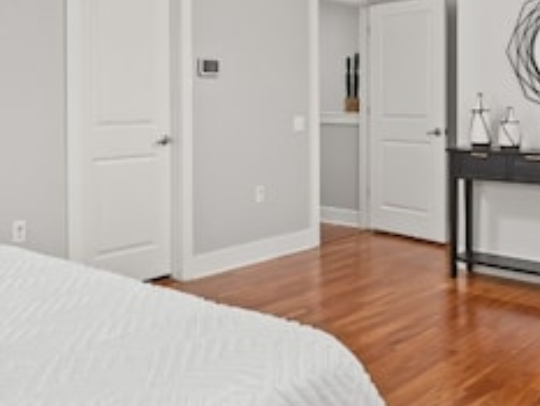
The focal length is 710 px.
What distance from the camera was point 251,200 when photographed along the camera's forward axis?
510 cm

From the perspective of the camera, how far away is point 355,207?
6668mm

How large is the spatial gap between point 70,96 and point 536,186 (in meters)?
3.00

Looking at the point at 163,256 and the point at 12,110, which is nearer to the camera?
the point at 12,110

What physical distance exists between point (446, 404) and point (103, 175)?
2.32m

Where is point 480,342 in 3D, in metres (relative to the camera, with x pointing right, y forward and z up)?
(1.01, 3.60, -0.65)

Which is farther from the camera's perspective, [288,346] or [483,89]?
[483,89]

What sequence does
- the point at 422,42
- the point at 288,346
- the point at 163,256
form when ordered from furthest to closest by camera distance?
the point at 422,42 → the point at 163,256 → the point at 288,346

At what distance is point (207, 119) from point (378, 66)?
1.98m

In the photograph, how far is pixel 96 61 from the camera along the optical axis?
408 centimetres

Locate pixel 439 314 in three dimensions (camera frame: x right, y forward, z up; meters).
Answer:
(0.92, 4.04, -0.58)

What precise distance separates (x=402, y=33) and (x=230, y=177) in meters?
2.04

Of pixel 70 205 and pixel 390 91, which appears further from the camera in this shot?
pixel 390 91

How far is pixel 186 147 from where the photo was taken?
4549 mm

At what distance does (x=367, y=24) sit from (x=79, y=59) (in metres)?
2.98

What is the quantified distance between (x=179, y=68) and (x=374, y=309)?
1.89 m

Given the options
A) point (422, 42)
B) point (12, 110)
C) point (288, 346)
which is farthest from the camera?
point (422, 42)

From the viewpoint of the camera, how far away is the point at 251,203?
5.11 m

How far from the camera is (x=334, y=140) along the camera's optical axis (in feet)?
22.1

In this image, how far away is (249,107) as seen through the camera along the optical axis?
499cm

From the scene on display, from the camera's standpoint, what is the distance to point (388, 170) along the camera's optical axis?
6106 mm

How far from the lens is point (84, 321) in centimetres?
157

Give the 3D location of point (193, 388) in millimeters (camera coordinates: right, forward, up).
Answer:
(-129, 1226, -299)
